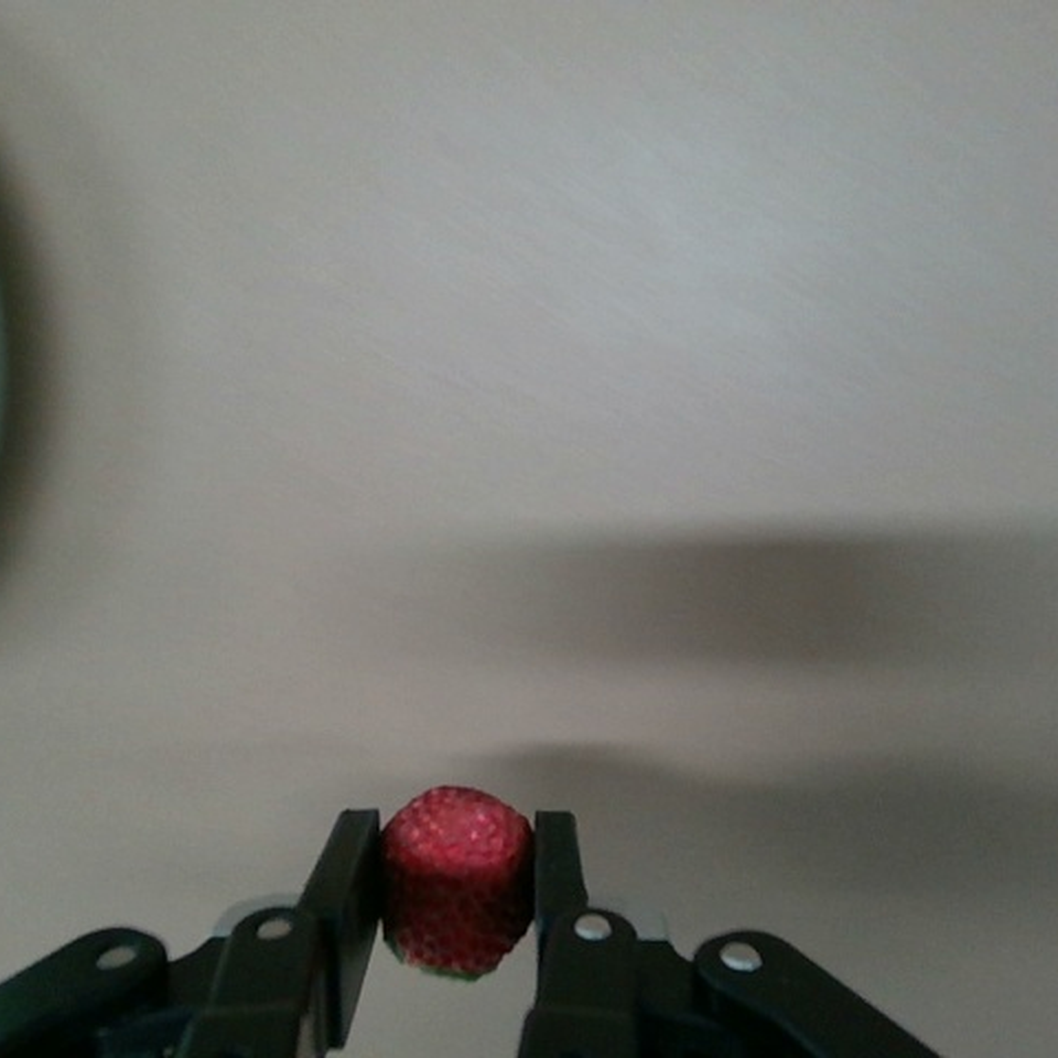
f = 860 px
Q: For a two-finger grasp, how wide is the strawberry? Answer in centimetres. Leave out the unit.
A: 2.5
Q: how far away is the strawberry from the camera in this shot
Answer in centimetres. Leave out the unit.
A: 13.4
